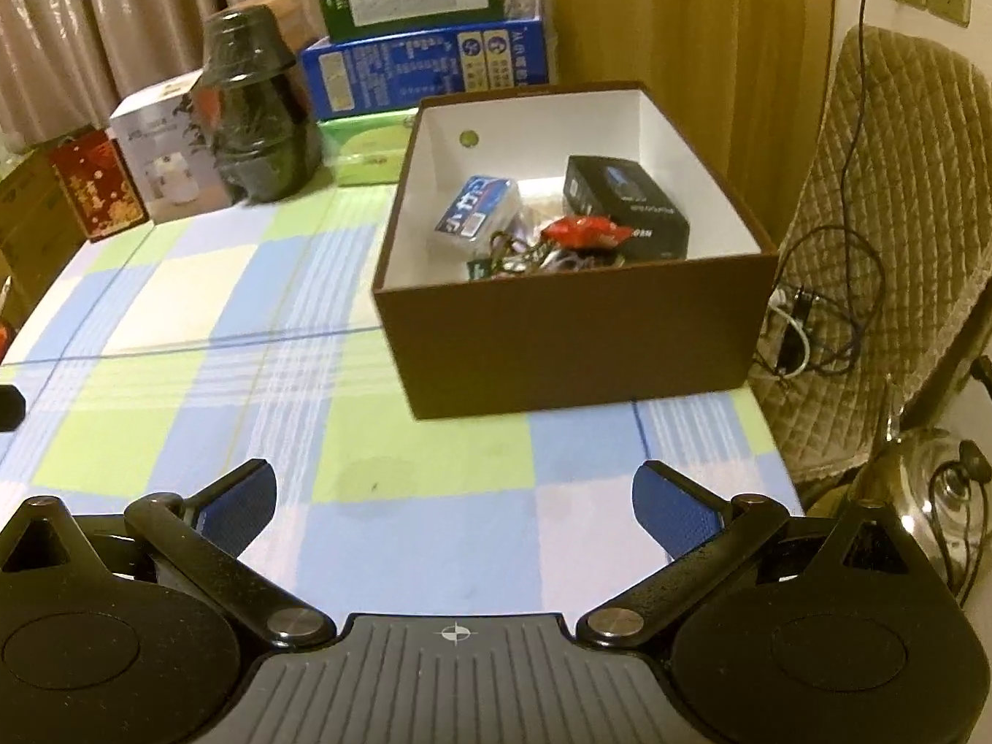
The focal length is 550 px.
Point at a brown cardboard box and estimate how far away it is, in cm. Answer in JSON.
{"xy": [665, 327], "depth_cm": 32.3}
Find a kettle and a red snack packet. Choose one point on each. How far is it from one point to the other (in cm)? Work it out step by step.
Kettle: pixel (912, 462), depth: about 43.7 cm
Red snack packet: pixel (567, 231), depth: about 44.8 cm
Difference in the image plane: about 47.5 cm
Depth difference = 44.8 - 43.7 = 1.1 cm
Straight-line distance = sqrt(difference in the image plane^2 + depth difference^2) = sqrt(47.5^2 + 1.1^2) = 47.5 cm
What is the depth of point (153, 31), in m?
1.342
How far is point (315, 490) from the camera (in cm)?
35.6
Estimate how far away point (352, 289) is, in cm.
52.4
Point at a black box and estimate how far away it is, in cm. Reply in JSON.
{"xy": [616, 189], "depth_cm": 47.7}
